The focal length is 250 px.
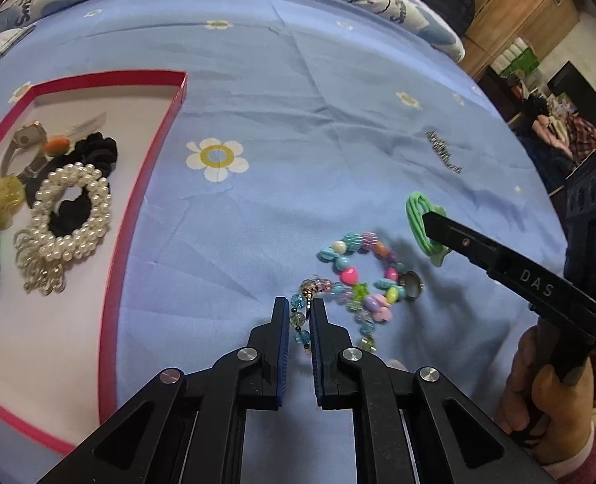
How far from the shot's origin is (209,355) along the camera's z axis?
119 mm

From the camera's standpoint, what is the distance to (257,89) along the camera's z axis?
22.6cm

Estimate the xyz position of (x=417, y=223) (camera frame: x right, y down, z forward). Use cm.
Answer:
(8.5, -1.3, 16.6)

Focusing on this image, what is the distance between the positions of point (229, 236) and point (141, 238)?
5.7 cm

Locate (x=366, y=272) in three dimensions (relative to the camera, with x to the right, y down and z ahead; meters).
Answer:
(0.048, 0.022, 0.173)

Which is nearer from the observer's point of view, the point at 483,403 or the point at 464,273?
the point at 483,403

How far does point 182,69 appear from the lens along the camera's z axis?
8.25 inches

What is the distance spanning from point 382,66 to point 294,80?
24.9 cm

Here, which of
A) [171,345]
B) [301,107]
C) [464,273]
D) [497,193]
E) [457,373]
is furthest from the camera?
[497,193]

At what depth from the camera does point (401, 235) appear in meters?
0.201

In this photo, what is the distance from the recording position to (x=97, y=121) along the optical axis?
15.3 centimetres

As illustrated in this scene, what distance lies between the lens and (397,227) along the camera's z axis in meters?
0.203

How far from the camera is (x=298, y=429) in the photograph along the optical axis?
113 mm

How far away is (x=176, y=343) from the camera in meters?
0.116

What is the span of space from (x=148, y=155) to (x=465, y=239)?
0.673 ft

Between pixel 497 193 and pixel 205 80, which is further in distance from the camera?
pixel 497 193

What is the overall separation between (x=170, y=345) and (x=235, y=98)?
217 mm
